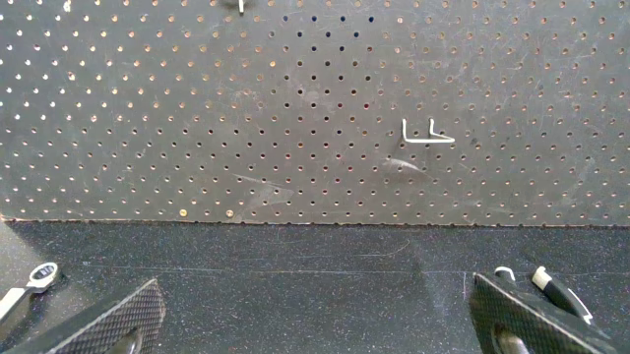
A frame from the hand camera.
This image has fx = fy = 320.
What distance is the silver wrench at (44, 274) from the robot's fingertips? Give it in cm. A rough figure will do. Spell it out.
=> thirty-two centimetres
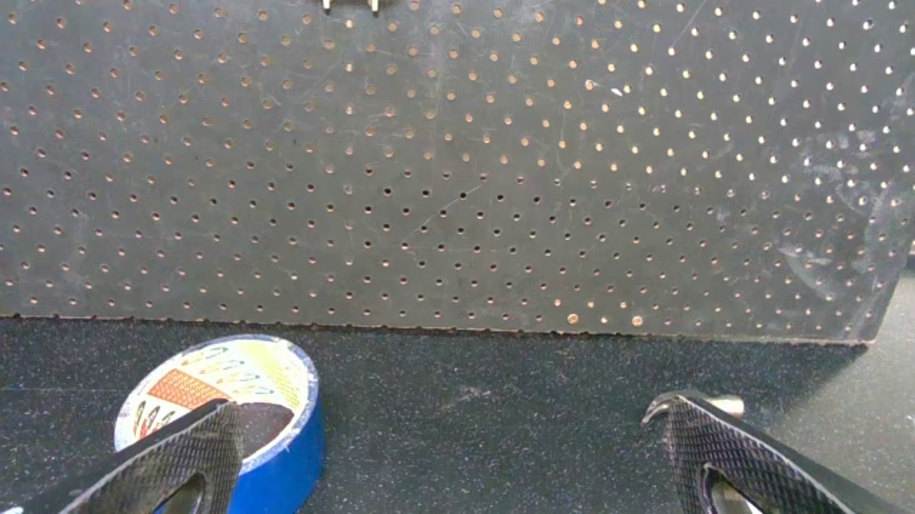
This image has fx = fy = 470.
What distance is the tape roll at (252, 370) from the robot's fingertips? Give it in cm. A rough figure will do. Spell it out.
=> twenty-one centimetres
